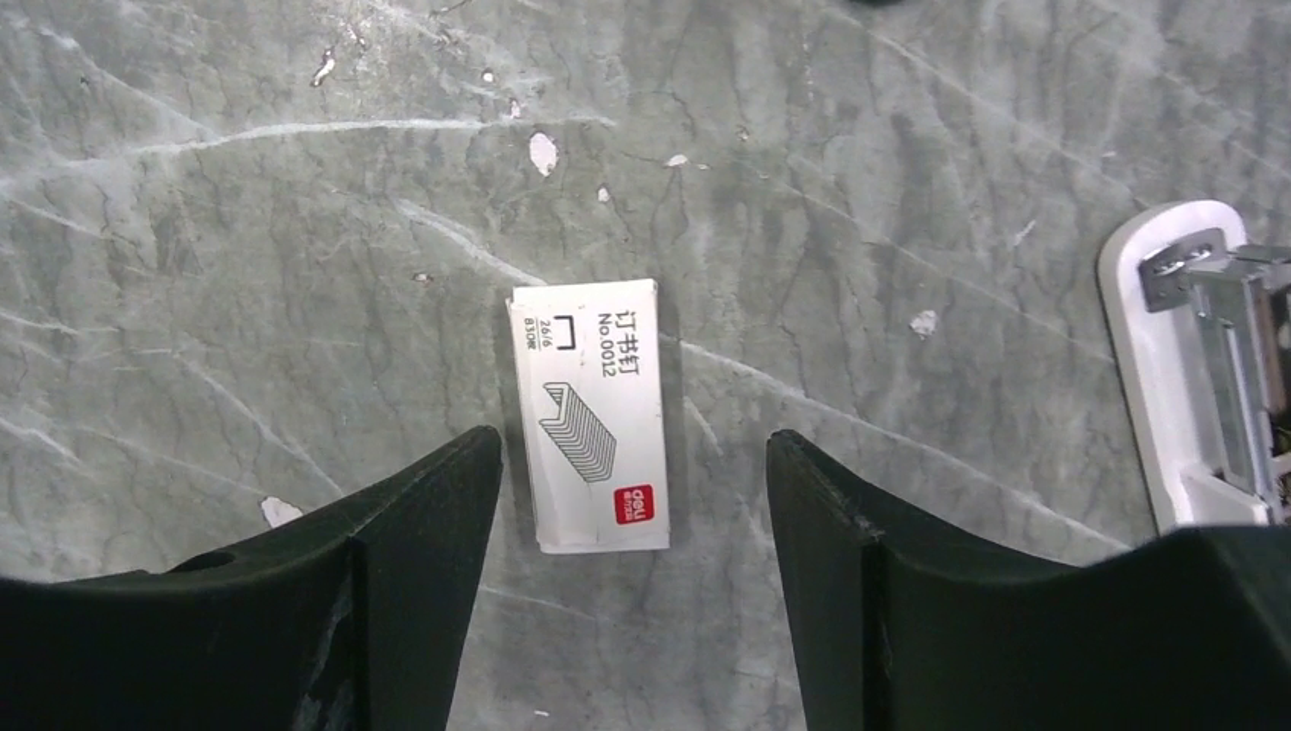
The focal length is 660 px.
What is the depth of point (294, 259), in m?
0.144
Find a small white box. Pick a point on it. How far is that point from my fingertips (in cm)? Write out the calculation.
Where the fingertips would meet: at (631, 445), depth ~ 14.9 cm
Small white box: at (585, 326), depth ~ 13.2 cm
Forward = object depth - fingertip depth = 13.2 - 14.9 = -1.7 cm
Right of the fingertips ~ -0.9 cm
Down from the fingertips ~ -2.6 cm
Total distance = sqrt(forward**2 + right**2 + down**2) = sqrt((-1.7)**2 + (-0.9)**2 + (-2.6)**2) = 3.2 cm
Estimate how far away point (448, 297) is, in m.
0.148
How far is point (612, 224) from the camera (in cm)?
14.5
